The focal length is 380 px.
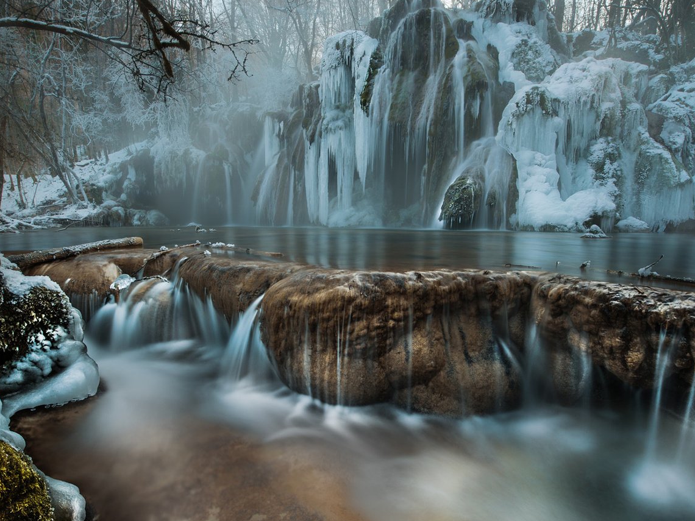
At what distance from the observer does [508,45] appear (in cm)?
1550

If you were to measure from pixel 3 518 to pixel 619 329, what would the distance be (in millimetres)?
3258

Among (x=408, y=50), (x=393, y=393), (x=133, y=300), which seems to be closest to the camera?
(x=393, y=393)

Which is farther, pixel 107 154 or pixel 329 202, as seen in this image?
pixel 107 154

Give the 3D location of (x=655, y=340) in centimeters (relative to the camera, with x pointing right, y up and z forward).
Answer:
(190, -50, 240)

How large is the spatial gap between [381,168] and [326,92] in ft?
14.5

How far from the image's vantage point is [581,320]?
106 inches

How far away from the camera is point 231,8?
77.6 feet

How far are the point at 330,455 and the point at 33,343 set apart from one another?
8.07 ft

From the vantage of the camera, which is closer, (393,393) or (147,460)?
(147,460)

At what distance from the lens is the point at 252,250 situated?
587 cm

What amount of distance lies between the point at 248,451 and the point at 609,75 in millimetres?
15816

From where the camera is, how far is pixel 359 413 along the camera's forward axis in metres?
2.80

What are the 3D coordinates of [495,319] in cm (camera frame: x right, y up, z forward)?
(119, -48, 308)

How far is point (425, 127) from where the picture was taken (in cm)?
1396

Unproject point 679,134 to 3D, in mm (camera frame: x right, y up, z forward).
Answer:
(11981, 4519, 14263)

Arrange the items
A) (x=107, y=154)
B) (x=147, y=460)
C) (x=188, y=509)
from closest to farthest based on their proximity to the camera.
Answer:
(x=188, y=509), (x=147, y=460), (x=107, y=154)

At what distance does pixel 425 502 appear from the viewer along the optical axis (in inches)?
80.9

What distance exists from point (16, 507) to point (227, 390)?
76.4 inches

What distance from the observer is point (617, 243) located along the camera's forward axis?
8.15m

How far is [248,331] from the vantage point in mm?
3488

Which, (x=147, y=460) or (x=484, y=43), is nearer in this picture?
(x=147, y=460)

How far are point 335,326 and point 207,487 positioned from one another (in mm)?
1266
